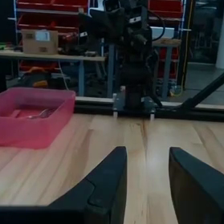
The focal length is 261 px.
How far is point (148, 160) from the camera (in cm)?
52.1
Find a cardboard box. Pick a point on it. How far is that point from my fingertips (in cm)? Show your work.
Where the fingertips would meet: pixel (154, 162), depth ≈ 11.0 cm
Cardboard box: pixel (38, 42), depth ≈ 263.5 cm
Forward = object depth - fingertip depth = 263.5 - 11.0 = 252.5 cm
Right of the fingertips ≈ -93.9 cm
Down from the fingertips ≈ -77.6 cm
Distance = √(forward² + right² + down²) = √(252.5² + (-93.9)² + (-77.6)²) = 280.3 cm
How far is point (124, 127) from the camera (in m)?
0.675
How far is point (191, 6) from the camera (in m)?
3.910
